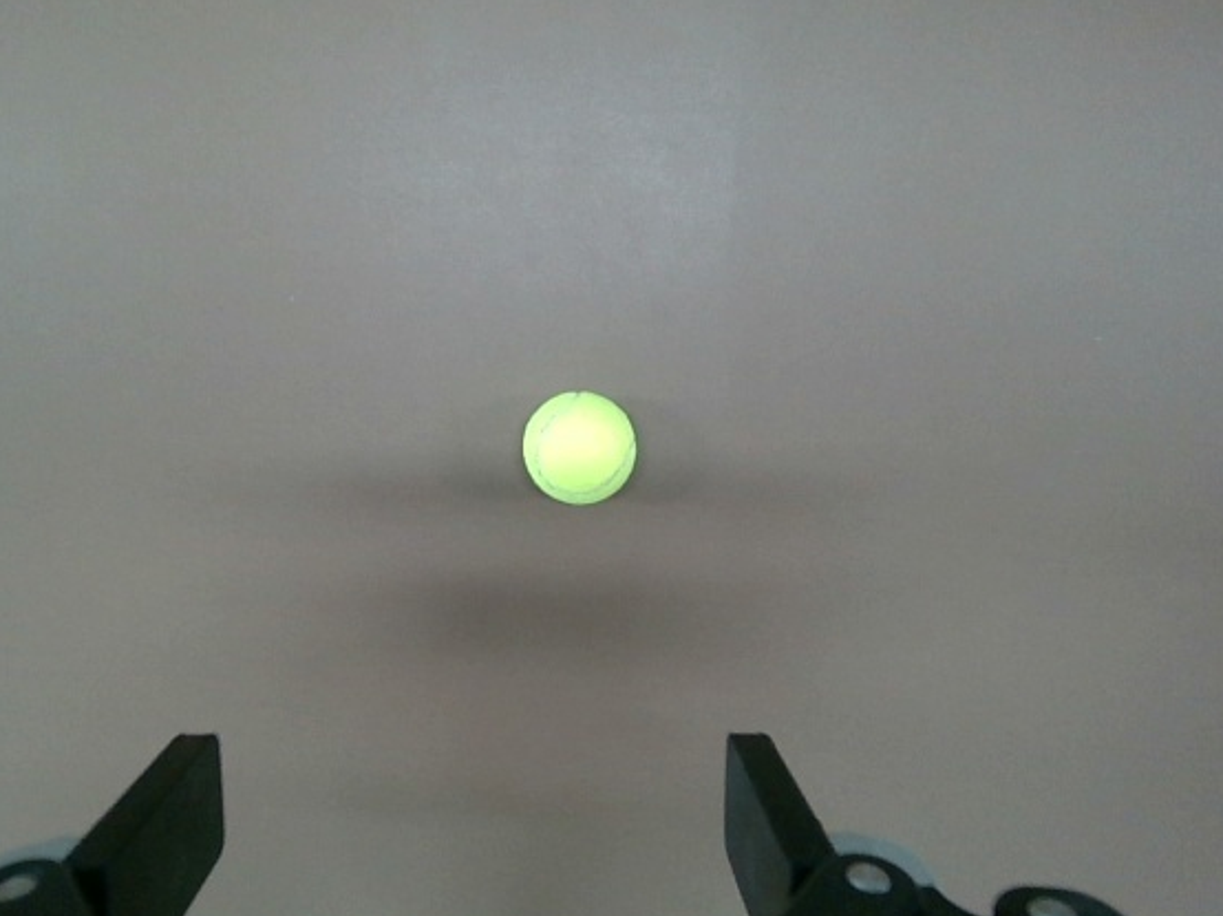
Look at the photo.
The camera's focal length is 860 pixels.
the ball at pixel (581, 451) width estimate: 66 millimetres.
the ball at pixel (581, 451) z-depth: 483 millimetres.
